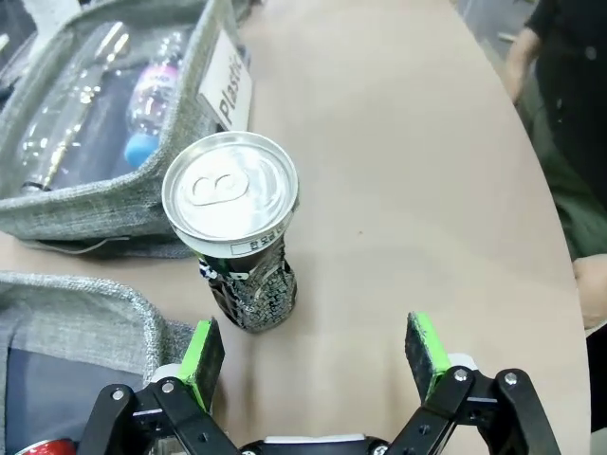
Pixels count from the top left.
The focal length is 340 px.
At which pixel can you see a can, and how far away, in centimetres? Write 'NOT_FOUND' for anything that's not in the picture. x=238, y=236, 12.2 centimeters
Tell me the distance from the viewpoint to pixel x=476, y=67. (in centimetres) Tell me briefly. Estimated at 37.4 centimeters.
